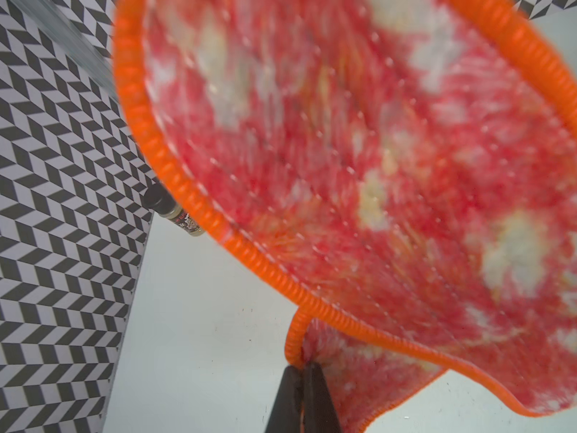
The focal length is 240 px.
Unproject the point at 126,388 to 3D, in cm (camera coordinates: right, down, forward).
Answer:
(-26.5, 26.3, 37.8)

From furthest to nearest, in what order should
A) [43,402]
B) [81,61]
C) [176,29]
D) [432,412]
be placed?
[81,61]
[43,402]
[432,412]
[176,29]

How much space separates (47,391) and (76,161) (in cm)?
33.4

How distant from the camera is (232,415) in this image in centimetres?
31.3

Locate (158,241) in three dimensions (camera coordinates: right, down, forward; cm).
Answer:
(-26.0, 4.9, 47.8)

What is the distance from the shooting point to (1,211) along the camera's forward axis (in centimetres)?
32.0

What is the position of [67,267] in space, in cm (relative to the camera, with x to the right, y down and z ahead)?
(-35.5, 7.8, 38.1)

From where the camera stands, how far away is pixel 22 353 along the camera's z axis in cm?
31.3

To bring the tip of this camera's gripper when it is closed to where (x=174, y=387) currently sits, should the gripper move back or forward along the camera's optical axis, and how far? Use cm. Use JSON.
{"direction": "forward", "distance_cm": 25.9}

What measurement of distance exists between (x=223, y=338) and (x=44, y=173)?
1.196 feet

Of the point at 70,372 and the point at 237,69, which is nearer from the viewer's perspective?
the point at 237,69

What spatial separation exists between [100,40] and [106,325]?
1.629 feet

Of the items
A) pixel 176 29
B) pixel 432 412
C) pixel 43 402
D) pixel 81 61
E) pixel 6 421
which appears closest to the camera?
pixel 176 29

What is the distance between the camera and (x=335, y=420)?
2.38 inches

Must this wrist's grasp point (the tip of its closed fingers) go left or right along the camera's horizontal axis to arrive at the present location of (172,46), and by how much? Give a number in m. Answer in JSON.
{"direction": "left", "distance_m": 0.022}

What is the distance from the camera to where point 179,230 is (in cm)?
47.0

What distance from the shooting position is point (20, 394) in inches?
11.89

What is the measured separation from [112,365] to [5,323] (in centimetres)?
17.0

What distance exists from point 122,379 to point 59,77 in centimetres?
48.8

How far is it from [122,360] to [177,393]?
0.443ft

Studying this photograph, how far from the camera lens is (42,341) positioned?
1.094 ft

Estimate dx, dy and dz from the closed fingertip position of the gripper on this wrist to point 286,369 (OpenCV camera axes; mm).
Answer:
(0, -6, -13)

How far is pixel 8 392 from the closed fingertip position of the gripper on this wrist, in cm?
43.5

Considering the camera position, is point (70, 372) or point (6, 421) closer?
point (6, 421)

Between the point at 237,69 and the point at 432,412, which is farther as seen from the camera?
the point at 432,412

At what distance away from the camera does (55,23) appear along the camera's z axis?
1.380ft

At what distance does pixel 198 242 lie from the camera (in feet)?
1.457
